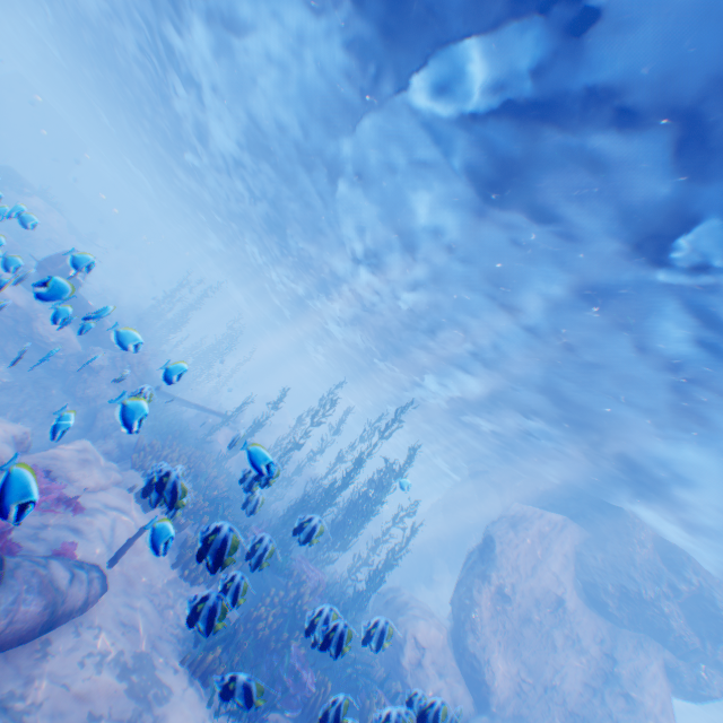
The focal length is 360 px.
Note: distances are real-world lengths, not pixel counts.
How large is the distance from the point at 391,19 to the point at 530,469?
72.6ft

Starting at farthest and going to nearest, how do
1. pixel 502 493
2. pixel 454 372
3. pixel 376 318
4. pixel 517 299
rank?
pixel 502 493
pixel 376 318
pixel 454 372
pixel 517 299

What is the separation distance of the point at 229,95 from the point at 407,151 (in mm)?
10269

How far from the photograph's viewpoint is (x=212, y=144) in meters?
21.2

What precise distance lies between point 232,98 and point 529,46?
13935mm

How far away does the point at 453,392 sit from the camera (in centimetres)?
2205

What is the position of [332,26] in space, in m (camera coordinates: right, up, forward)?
(-0.77, 8.91, 9.62)

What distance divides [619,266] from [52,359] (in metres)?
20.9

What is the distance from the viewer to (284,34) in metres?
11.1

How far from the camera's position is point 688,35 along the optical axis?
535 cm

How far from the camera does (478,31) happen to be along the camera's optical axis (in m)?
7.26

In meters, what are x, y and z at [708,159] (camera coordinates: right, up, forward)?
(5.93, 3.44, 6.17)

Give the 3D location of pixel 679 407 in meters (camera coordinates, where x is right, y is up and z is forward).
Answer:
(9.17, -1.32, 10.43)

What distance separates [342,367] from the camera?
40281 mm

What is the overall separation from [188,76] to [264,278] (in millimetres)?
19748

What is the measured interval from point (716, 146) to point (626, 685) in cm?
1775

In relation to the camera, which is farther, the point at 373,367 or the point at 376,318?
the point at 373,367

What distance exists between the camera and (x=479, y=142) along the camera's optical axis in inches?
354

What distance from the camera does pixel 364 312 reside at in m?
23.2

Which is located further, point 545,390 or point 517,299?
point 545,390

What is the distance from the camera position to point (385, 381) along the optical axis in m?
31.4

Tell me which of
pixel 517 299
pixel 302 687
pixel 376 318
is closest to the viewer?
pixel 302 687

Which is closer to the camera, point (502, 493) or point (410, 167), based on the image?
point (410, 167)
